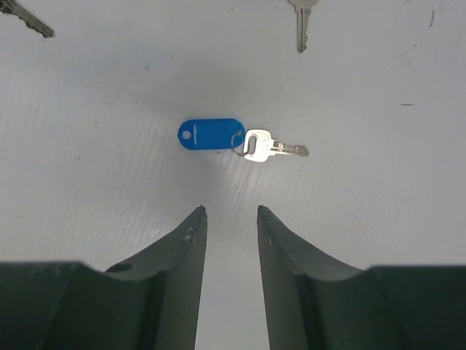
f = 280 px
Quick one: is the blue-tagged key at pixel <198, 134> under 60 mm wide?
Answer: yes
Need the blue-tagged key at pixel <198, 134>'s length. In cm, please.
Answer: It comes to about 4.8 cm.
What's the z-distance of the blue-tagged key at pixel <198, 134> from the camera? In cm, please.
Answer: Somewhere near 20.6 cm.
